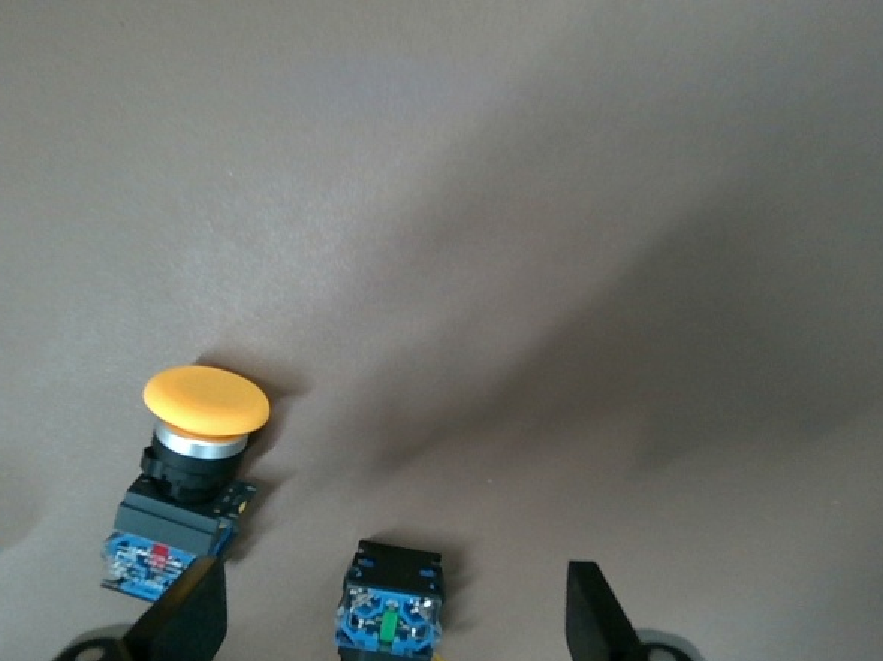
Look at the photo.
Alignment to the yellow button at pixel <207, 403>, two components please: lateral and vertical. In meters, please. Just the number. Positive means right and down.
-0.061, -0.045
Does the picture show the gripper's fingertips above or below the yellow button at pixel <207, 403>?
below
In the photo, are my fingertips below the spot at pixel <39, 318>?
yes
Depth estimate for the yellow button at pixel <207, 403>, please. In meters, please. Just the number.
0.180
